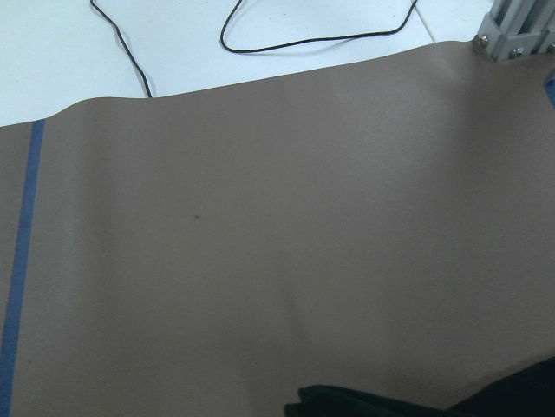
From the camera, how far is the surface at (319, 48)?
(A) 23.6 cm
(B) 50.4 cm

(B)

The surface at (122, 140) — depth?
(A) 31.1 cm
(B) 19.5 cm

(A)

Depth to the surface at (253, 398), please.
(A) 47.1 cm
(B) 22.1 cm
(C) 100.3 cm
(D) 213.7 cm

(B)

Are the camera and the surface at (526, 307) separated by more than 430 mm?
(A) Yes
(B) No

(B)

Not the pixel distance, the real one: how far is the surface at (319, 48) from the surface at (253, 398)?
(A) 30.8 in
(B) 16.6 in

(B)

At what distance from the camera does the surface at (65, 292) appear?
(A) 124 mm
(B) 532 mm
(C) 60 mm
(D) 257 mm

(D)

